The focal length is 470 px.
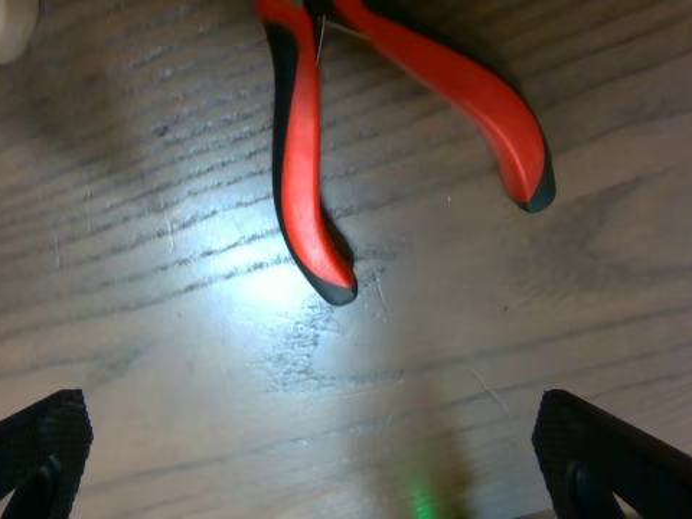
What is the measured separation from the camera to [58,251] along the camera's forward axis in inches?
5.03

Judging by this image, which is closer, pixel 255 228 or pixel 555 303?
pixel 255 228

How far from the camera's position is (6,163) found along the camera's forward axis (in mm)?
113

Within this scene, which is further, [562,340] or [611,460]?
[562,340]

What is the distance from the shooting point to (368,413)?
17.9cm

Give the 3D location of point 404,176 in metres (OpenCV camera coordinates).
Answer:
(0.016, -0.023, 0.132)

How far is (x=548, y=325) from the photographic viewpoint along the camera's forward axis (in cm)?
16.8

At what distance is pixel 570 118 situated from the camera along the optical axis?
5.12 inches

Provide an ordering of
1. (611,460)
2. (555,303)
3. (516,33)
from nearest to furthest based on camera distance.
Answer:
(611,460), (516,33), (555,303)

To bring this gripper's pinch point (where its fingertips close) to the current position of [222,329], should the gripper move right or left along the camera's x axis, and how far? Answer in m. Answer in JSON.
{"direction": "left", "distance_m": 0.032}

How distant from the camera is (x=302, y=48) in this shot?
0.100 m

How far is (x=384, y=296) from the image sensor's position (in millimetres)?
152

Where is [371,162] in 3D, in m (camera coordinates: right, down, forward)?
(0.007, -0.026, 0.128)

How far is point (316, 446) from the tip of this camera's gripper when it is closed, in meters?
0.099

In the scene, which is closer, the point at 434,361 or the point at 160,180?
the point at 160,180

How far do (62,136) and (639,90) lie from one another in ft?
0.493

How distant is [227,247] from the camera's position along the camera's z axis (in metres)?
0.135

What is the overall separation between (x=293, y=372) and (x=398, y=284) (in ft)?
0.160

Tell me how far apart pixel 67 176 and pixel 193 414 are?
0.312 feet

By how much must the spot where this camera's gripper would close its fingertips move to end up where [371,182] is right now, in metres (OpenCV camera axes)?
(0.015, -0.056, 0.037)

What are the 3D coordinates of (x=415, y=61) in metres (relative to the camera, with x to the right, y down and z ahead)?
(0.015, -0.044, 0.105)

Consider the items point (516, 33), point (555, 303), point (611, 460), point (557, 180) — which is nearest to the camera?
point (611, 460)

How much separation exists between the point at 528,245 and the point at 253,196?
8.6 cm

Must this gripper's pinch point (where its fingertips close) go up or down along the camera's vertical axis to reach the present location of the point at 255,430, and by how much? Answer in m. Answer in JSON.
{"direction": "down", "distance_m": 0.031}

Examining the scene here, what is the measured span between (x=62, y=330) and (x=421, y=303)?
0.116 metres

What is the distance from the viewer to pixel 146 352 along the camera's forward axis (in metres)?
0.150

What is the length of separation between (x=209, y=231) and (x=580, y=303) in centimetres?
12.5
